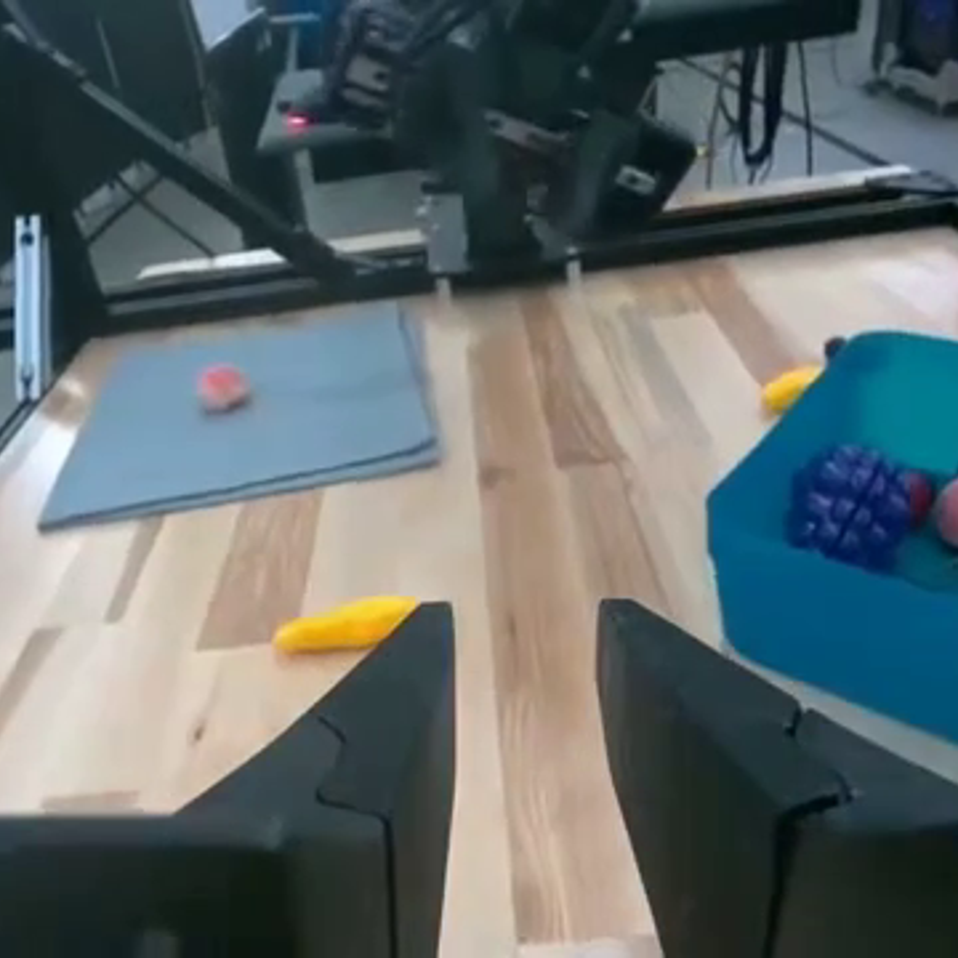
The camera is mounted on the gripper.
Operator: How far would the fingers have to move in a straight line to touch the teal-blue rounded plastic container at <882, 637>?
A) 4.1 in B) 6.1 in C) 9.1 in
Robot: C)
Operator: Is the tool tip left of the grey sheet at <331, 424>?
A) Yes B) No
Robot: B)
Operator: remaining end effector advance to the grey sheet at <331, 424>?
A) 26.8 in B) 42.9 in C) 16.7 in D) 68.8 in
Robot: C)
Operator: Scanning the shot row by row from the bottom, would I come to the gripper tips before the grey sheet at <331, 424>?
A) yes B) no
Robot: A)
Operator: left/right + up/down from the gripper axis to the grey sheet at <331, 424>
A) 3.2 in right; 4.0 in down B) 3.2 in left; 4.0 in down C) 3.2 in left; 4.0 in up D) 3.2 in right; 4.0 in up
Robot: B)
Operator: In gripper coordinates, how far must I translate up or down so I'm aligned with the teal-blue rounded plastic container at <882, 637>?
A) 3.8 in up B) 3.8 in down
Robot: B)
